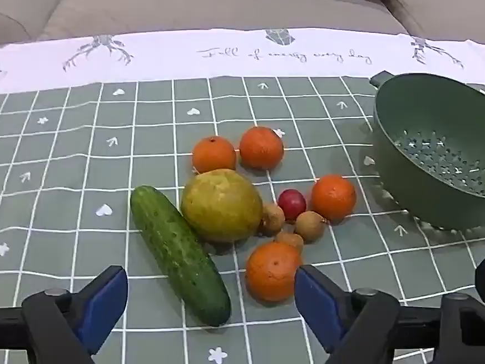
> Which side should I shove the empty green colander from, right or left, so it slides out of the frame across the closer side edge?
A: left B: right
A
> A lid slides in horizontally and hides the small red fruit near (x=291, y=202) only after hiding the cucumber. From which side of the image does it enter: left or right?
A: right B: left
B
> If this photo were flipped horizontally, which side of the empty green colander would the cucumber appear on, left or right?
A: right B: left
A
